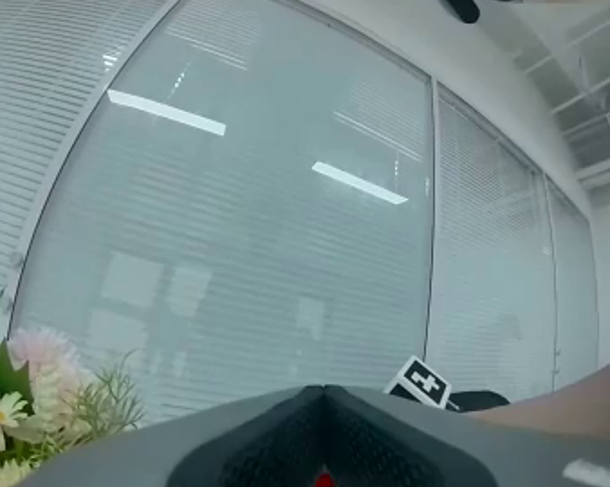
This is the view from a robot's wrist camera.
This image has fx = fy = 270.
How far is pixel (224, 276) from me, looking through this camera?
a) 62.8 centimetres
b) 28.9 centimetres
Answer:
a
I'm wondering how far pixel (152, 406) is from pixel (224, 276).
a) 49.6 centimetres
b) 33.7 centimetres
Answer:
b
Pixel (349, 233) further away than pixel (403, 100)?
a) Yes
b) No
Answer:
b
